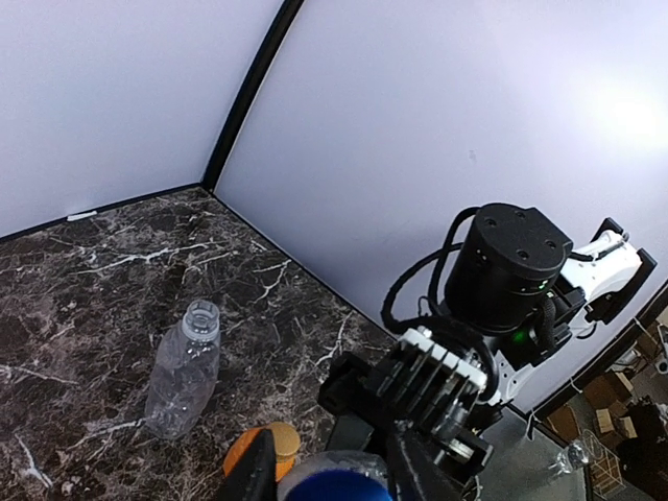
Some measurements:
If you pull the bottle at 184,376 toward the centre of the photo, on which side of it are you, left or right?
right
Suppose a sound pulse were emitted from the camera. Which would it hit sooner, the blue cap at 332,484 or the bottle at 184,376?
the blue cap
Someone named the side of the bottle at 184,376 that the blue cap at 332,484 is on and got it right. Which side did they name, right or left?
right
